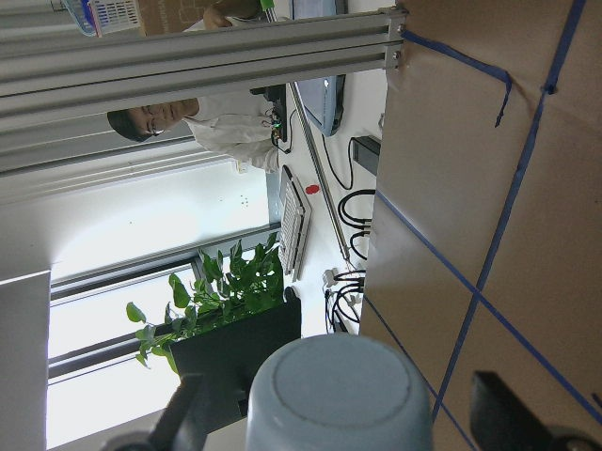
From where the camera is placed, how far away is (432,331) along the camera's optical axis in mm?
646

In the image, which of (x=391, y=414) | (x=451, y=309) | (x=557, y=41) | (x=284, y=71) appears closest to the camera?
(x=391, y=414)

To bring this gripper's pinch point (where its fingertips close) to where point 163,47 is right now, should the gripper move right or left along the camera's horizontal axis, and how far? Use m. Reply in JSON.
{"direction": "left", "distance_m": 0.148}

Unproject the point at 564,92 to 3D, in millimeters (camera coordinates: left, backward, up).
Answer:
(-214, -355, 109)

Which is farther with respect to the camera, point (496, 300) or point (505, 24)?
point (496, 300)

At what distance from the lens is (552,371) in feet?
1.461

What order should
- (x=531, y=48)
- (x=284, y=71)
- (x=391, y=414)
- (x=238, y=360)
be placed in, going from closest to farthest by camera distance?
(x=391, y=414) → (x=531, y=48) → (x=284, y=71) → (x=238, y=360)

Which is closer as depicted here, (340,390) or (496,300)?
(340,390)

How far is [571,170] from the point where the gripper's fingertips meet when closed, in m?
0.318

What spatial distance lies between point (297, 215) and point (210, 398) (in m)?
0.548

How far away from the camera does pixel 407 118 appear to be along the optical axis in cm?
56.4

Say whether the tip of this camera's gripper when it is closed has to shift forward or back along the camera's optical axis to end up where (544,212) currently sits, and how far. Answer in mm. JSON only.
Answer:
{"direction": "forward", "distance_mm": 246}

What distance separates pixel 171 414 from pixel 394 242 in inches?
23.21

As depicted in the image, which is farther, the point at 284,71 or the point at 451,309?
the point at 451,309

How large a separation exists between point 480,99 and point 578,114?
0.356 ft

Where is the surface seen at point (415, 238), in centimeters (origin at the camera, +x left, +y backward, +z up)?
(-16.0, -62.2, -1.8)

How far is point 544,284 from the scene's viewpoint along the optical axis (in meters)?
0.427

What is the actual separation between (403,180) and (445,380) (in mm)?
301

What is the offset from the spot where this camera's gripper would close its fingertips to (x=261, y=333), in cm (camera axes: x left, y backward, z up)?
(11.2, -91.0, -20.6)

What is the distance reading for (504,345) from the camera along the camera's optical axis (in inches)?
19.87

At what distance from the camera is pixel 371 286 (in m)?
0.803

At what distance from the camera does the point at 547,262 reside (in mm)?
417

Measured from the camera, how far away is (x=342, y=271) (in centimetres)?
113.1

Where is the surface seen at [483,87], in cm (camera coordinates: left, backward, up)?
(-18.0, -43.5, 13.7)

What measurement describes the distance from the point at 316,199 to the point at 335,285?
0.243 metres

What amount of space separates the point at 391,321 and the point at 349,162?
34.8 cm

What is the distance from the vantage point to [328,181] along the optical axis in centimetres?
106.1
